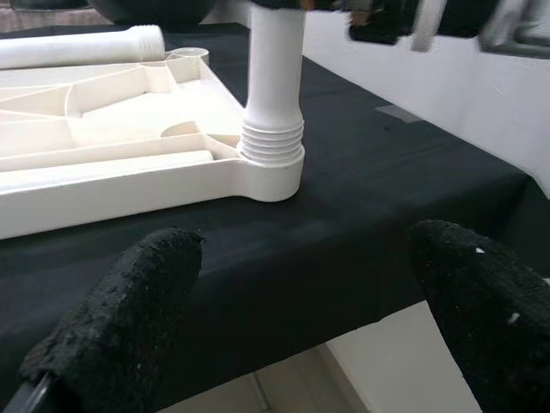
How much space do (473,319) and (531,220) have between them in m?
0.355

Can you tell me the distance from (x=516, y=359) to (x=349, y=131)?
1.212 feet

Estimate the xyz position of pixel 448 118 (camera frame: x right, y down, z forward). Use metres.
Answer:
(0.206, -0.108, 0.428)

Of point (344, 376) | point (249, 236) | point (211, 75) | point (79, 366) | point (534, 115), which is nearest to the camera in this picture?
point (79, 366)

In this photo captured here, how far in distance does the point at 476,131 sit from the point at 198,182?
0.324 meters

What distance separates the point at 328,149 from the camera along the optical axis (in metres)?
0.370

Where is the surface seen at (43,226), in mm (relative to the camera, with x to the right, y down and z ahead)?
(-166, 14, 240)

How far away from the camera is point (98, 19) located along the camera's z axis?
3.298ft

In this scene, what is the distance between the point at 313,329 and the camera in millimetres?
281

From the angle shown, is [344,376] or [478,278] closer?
[478,278]

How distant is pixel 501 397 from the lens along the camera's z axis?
0.065 m

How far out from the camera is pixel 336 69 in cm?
59.5

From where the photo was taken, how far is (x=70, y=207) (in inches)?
9.52

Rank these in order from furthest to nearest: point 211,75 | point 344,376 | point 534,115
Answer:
1. point 344,376
2. point 211,75
3. point 534,115

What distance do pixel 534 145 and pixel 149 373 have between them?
0.408 meters

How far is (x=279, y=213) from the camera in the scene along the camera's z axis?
0.275 metres

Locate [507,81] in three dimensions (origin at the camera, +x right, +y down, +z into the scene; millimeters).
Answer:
(233, -129, 357)

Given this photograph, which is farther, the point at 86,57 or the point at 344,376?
the point at 344,376

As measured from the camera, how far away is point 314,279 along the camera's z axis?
0.262 metres

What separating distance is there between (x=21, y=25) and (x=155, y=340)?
49.92 inches

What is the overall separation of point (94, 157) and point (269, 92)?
0.149 meters

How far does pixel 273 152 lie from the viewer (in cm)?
26.1

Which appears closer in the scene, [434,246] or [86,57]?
[434,246]
